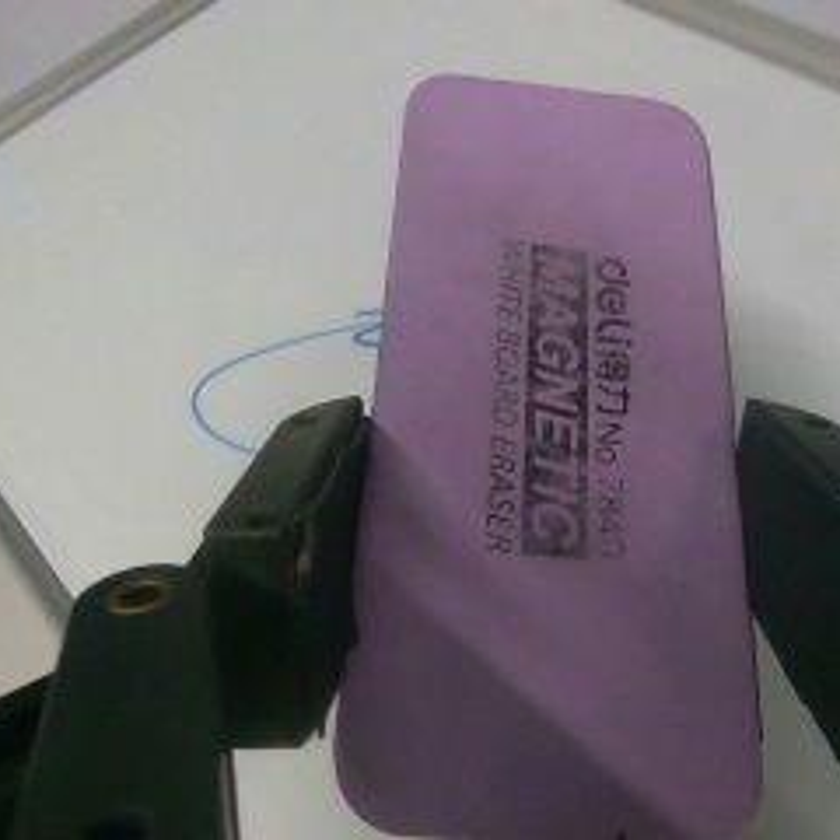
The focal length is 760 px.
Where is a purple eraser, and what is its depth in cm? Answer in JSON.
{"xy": [551, 712], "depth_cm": 8.2}
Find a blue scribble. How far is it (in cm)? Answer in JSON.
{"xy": [358, 327], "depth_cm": 19.5}
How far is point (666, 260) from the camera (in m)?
0.104
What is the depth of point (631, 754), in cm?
8.1
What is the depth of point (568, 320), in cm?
9.8
